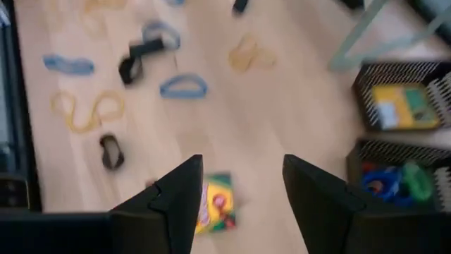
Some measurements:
**Question:** Advance the TCP 9 inches along its approach direction: would it remain short of the yellow-green crayon box at (216, 211)?
**Answer:** no

**Question:** sideways move needed to align with the black slotted basket at (428, 73) (inches)?
**Answer:** right by 12.4 inches

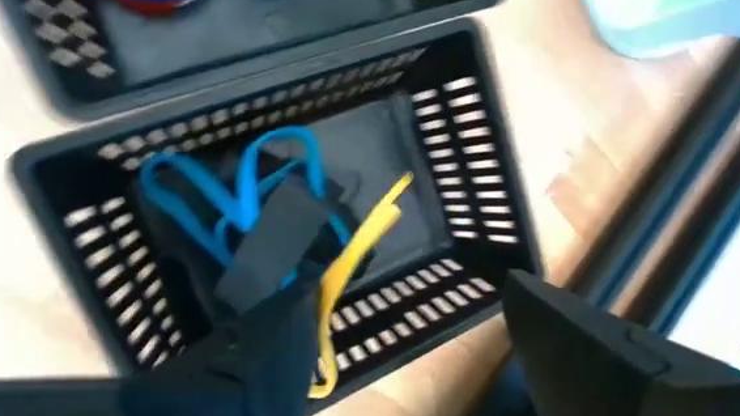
**Question:** Advance the TCP 2.8 inches along its approach direction: would it remain short of the black basket at (394, 100)?
**Answer:** yes

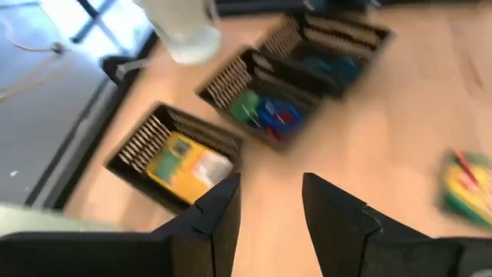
**Question:** Advance the TCP 27 inches along its approach direction: would it remain short of the black slotted basket at (327, 37)?
**Answer:** no

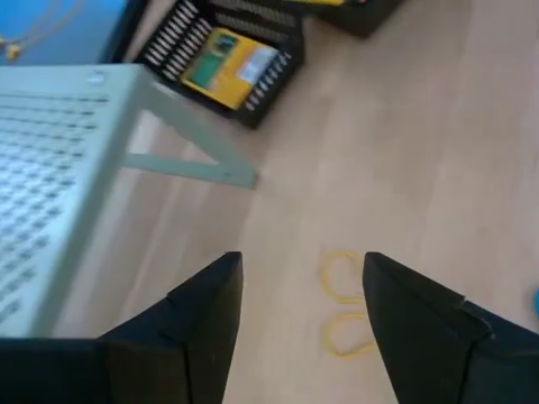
**Question:** Advance the TCP 24 inches along its approach direction: would it remain short of the black slotted basket at (263, 20)?
**Answer:** no

